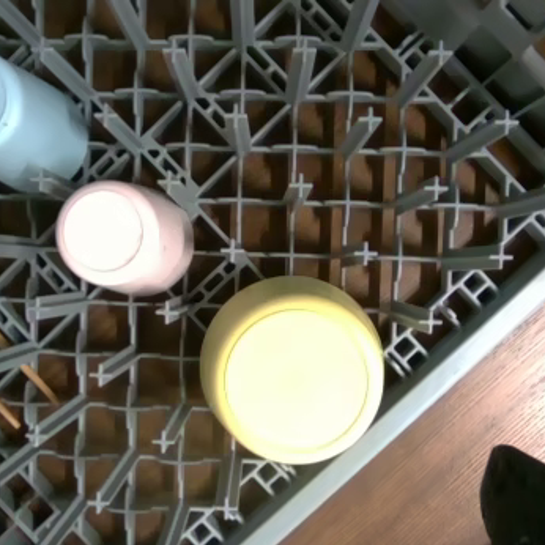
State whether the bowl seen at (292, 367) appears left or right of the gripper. right
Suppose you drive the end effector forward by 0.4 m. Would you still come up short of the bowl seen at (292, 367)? no
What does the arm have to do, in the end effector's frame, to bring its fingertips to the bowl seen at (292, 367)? right: 0.030 m, then down: 0.094 m, then forward: 0.174 m
